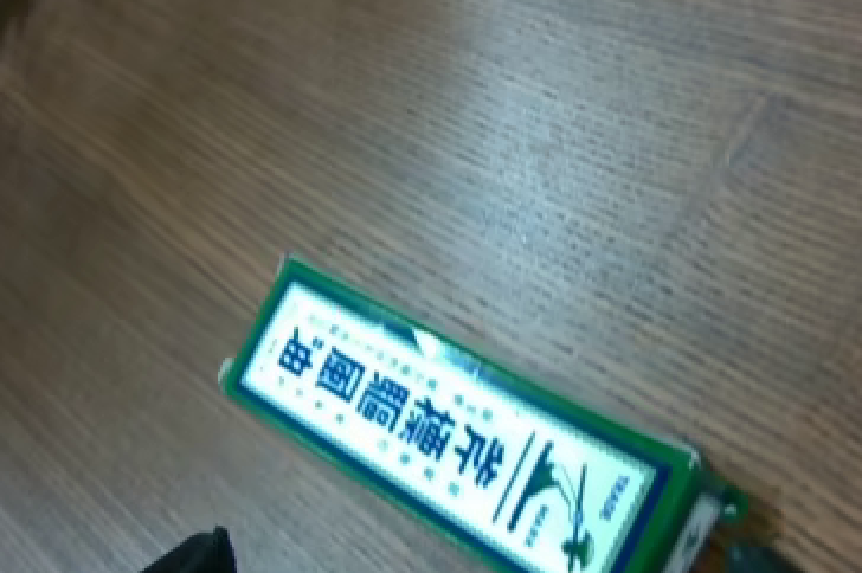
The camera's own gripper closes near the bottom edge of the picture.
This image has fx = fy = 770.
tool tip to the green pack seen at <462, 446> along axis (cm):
4
